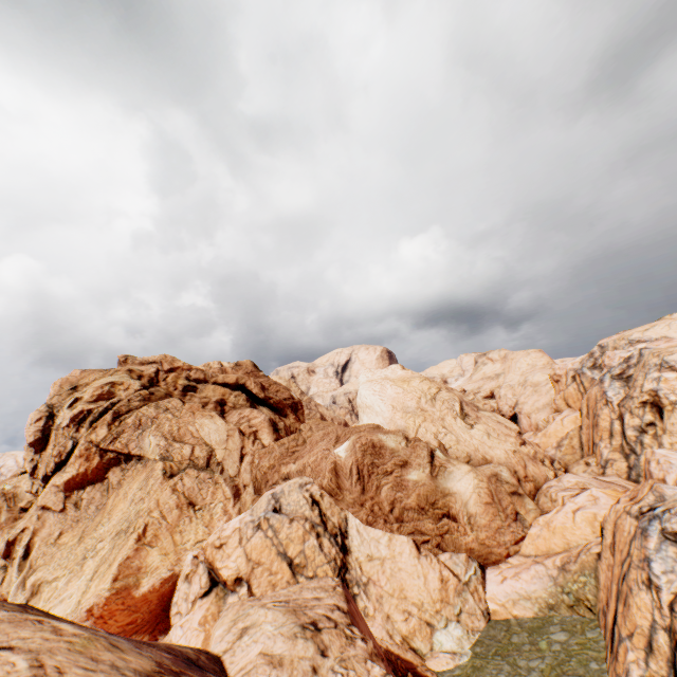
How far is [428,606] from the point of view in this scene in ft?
74.3

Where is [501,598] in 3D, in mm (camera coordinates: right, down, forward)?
(11225, 17837, 23250)

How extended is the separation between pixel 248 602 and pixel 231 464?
28.8 m

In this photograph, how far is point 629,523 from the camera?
58.3ft

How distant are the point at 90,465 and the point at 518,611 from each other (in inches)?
1427

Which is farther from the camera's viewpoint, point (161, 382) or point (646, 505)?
point (161, 382)

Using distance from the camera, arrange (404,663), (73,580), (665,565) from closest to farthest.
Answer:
(665,565)
(404,663)
(73,580)

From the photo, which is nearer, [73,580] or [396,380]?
[73,580]

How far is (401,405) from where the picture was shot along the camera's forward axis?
3953 cm

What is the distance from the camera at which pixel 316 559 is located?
2420 centimetres

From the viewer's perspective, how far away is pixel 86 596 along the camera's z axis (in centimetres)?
2417

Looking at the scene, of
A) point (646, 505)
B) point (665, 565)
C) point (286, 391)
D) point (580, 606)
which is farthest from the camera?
point (286, 391)

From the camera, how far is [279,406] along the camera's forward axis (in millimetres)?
48375

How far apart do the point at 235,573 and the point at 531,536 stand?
22.9m

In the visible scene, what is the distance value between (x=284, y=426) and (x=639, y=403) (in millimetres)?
37819

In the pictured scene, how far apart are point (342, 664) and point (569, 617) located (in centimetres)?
2312

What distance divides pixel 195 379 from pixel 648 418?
48818 millimetres

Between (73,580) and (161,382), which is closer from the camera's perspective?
(73,580)

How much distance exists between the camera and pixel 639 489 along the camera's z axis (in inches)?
808

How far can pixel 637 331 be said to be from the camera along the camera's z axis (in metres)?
47.1

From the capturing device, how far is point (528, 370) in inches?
2827

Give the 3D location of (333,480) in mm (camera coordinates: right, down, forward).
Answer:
(-403, 12045, 28656)

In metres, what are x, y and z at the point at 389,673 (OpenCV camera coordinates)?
(0.93, 6.09, 6.16)
